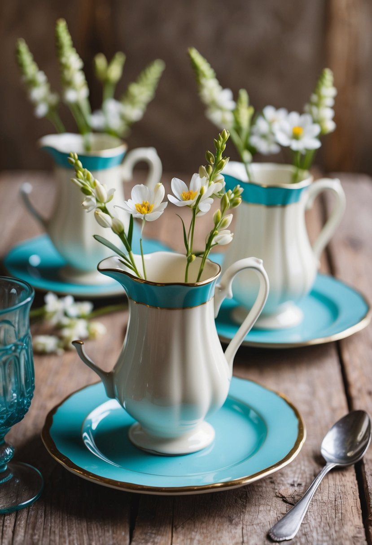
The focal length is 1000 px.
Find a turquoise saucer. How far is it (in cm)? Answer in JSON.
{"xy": [209, 469], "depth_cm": 58.4}
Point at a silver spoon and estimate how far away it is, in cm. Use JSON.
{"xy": [334, 455], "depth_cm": 61.8}
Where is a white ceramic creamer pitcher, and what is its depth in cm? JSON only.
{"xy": [175, 350], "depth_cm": 58.2}
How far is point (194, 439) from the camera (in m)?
0.609
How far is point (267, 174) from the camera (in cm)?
80.3
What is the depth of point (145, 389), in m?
0.585
